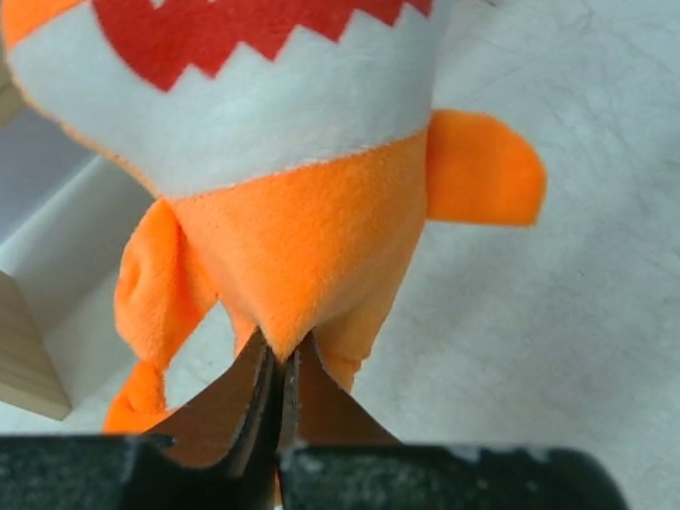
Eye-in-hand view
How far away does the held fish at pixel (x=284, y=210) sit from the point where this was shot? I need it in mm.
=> around 124 millimeters
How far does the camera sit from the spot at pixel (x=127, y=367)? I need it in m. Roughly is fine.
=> around 0.44 meters
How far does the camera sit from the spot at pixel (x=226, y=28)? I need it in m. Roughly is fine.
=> around 0.12 meters
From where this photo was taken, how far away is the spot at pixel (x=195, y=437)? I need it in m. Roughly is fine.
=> around 0.07 meters
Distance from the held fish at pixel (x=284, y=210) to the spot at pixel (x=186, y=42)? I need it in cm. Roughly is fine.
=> around 4 centimeters
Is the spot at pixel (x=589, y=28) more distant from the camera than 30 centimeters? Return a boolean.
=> true
